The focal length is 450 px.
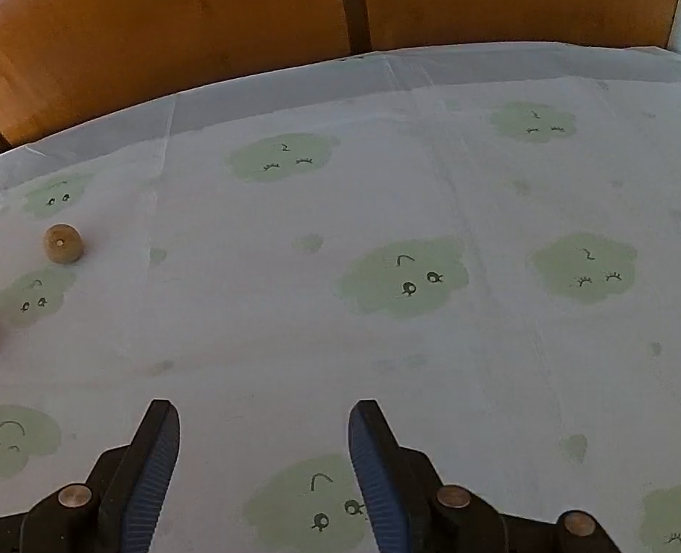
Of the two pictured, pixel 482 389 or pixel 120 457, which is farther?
pixel 482 389

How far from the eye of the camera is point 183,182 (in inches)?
10.86

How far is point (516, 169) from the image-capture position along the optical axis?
0.850ft

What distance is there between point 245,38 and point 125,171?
15.4cm

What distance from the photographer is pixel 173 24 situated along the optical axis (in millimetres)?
307

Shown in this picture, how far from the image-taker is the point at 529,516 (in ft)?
0.52

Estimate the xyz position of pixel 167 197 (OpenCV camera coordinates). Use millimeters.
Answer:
(-110, -52, 270)

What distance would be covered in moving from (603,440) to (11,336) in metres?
0.34

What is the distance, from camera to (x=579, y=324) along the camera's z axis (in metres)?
0.20

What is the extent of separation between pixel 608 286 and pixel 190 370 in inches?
8.84

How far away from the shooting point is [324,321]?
0.706ft

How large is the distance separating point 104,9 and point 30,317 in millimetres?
253

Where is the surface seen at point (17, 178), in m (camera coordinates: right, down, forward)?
(-0.275, -0.090, 0.307)

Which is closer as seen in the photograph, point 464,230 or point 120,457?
point 120,457

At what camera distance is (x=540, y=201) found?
24.5cm

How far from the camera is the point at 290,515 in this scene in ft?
0.55

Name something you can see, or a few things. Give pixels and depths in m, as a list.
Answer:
- tan fruit [62, 244]: 0.237 m
- white cloth [417, 220]: 0.243 m
